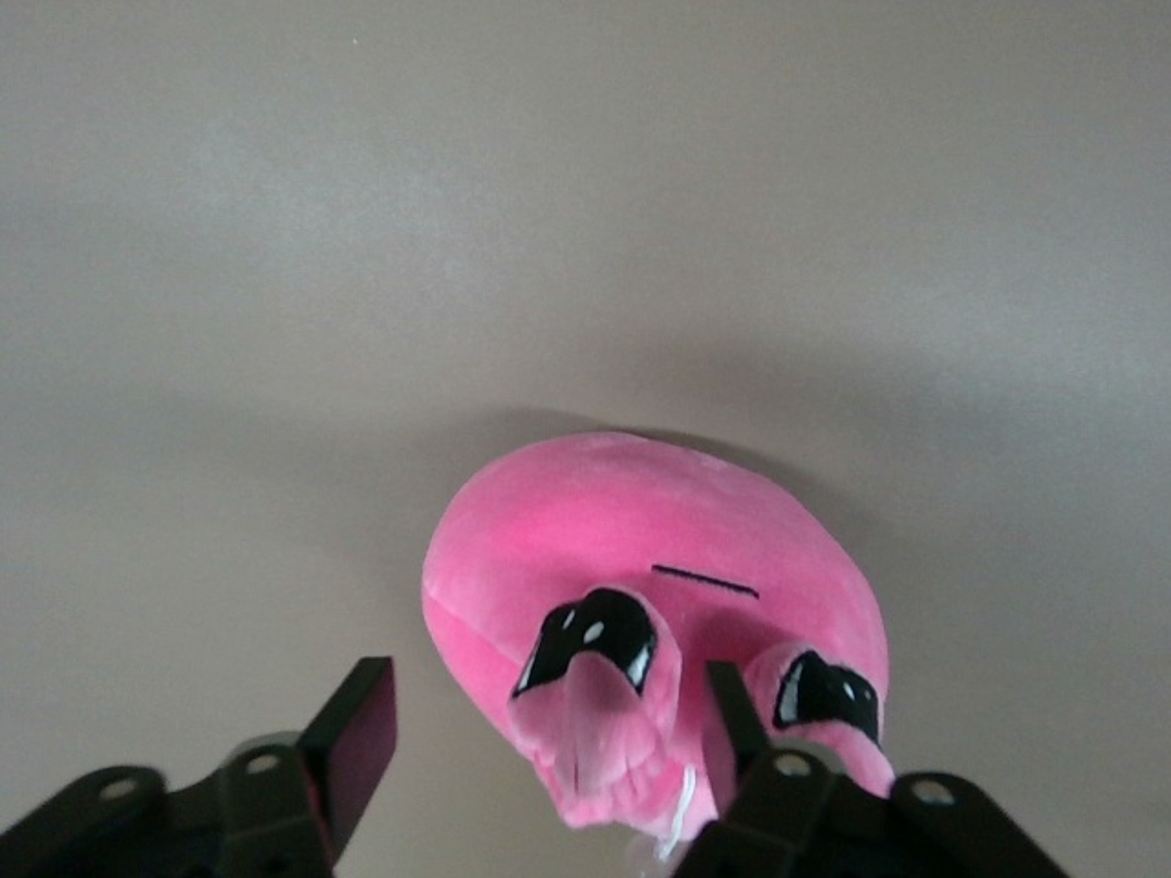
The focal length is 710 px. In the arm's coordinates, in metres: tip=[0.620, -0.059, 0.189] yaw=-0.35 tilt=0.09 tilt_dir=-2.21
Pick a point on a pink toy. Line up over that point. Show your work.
Pink toy: pixel (624, 551)
Spot straight below the gripper: (554, 666)
Error right in the picture ≈ 0.019 m
Error up in the picture ≈ 0.018 m
Picture right, in the arm's axes = (cos(yaw), sin(yaw)) = (cos(-0.35), sin(-0.35)) = (0.939, -0.343)
Picture up, in the arm's axes = (-sin(yaw), cos(yaw)) = (0.343, 0.939)
Move = error right * picture right + error up * picture up = 0.019 * (0.939, -0.343) + 0.018 * (0.343, 0.939) = (0.024, 0.010) m
New position = tip + move = (0.620, -0.059) + (0.024, 0.010) = (0.644, -0.049) m
Length of the move = sqrt(0.024^2 + 0.010^2) = 0.026 m
Already lined up (within 0.02 m)? 0.026 >= 0.02, so no
